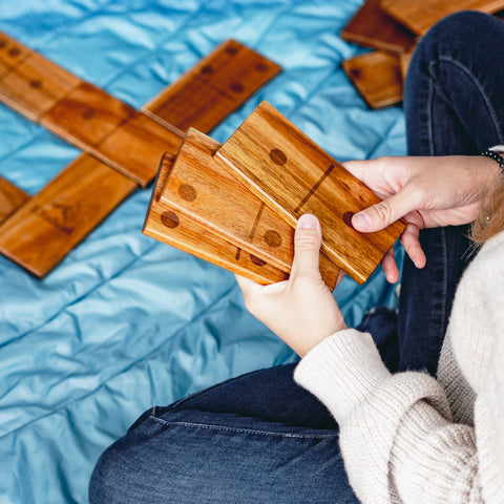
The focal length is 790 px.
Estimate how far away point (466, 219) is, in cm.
74.0
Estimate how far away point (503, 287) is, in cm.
53.3
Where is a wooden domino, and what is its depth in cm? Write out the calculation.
Position in the image: (306, 188)
Edge pixels: (240, 127), (381, 257)
Size in pixels = √((381 − 240)² + (257 − 127)²) = 192 px
Physical size ≈ 16.5 cm
Distance from the camera = focal length × physical size ÷ size in pixels = 790 × 16.5 ÷ 192 = 67.9 cm
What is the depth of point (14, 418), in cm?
77.4
